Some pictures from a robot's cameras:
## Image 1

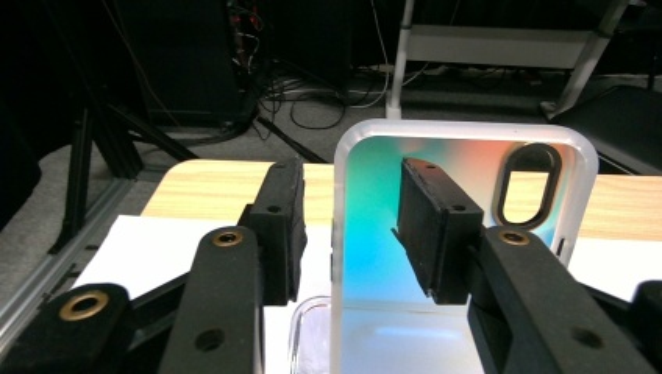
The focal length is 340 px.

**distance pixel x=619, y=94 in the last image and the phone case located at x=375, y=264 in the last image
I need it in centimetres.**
101.0

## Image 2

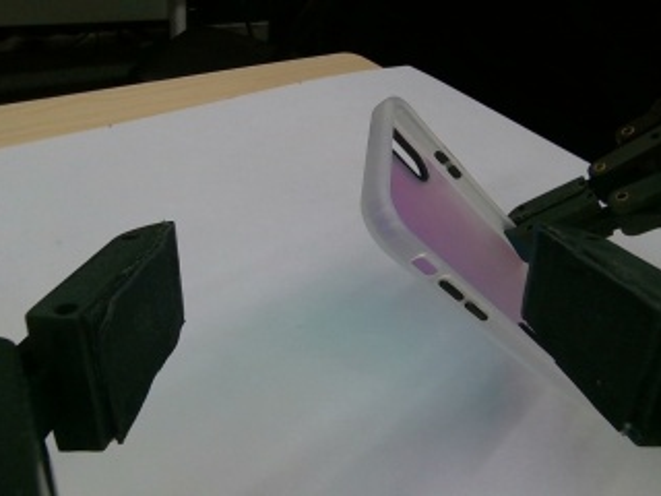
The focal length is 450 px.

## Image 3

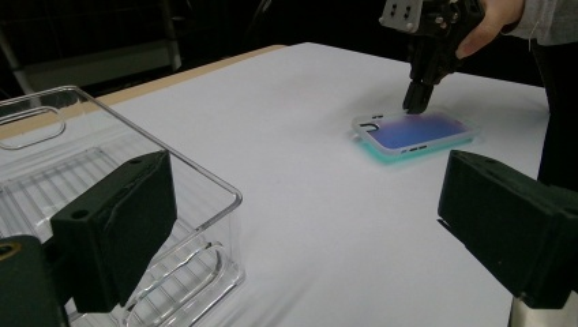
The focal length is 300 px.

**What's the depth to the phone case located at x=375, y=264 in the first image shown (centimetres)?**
11.7

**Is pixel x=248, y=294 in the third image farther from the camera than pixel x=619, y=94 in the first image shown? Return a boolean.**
False

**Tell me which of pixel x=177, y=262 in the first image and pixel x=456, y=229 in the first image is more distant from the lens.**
pixel x=177, y=262 in the first image

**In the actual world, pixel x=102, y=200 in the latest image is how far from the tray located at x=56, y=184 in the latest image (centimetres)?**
28.5

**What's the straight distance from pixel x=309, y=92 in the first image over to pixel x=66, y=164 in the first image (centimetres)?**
104.7

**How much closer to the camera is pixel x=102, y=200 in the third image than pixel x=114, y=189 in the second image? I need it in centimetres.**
23.6

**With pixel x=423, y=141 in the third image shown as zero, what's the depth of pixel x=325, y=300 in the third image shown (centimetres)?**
-14.6

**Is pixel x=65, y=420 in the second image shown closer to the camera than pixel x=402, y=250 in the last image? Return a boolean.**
True

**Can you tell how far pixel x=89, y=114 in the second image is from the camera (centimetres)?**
38.5

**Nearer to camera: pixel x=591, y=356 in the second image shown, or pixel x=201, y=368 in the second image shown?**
pixel x=591, y=356 in the second image shown

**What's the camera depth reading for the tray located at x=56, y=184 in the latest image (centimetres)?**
28.3

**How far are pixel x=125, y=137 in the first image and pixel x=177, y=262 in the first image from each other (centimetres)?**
112.2

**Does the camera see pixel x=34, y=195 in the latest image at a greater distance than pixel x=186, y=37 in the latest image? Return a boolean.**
False

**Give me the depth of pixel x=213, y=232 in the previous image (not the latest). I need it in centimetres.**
29.0

